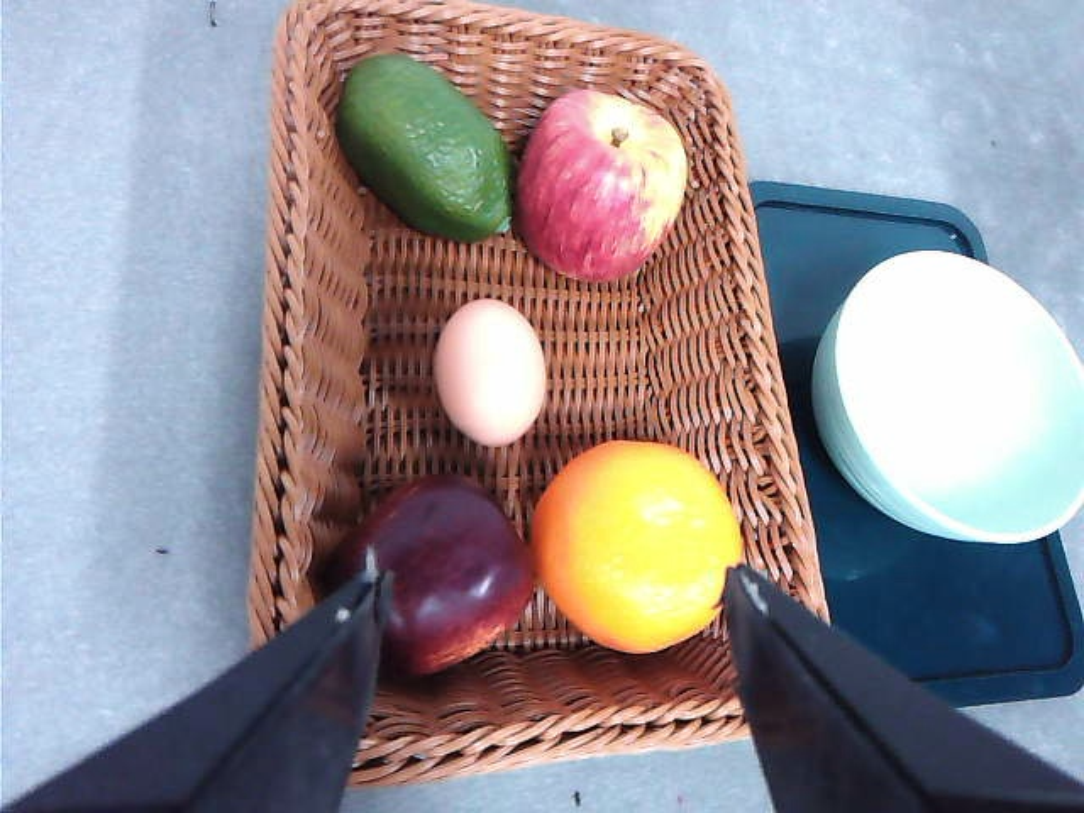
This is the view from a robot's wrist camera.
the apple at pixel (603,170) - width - 6.7cm
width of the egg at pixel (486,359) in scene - 4.3cm
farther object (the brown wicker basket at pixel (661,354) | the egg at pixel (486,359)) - the brown wicker basket
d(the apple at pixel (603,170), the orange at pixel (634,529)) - 13.9cm
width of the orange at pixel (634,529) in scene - 7.4cm
